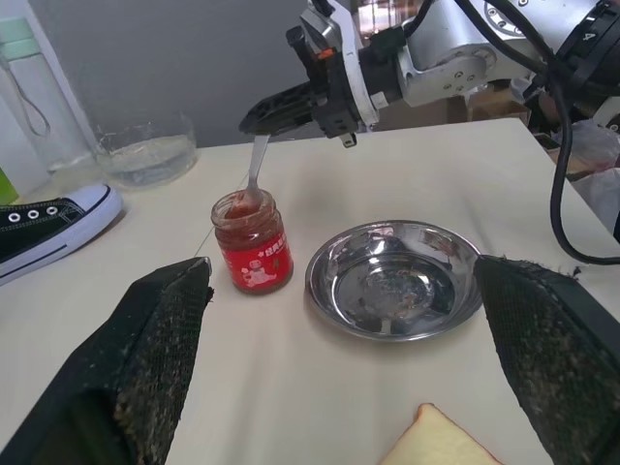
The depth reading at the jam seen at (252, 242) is 30.3 centimetres.
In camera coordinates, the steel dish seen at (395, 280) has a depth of 31.7 centimetres.
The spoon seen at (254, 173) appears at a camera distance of 33.0 centimetres.
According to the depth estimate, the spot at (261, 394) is 25.5 centimetres from the camera.
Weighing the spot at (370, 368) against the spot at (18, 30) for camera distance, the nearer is the spot at (370, 368).
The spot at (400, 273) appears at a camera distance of 32.2 centimetres.
